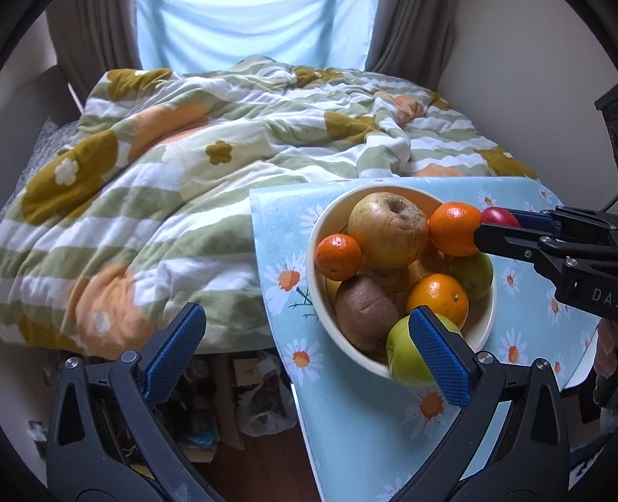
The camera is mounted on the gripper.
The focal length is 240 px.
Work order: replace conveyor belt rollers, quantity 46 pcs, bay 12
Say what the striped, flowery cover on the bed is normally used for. Keeping warm while sleeping
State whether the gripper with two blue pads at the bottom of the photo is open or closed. The gripper at the bottom is open.
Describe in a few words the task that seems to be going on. Moving fruit into or out of a bowl
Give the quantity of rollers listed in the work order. The work order lists 46 pcs of rollers.
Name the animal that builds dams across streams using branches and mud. The beaver
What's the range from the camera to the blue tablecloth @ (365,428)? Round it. 16cm
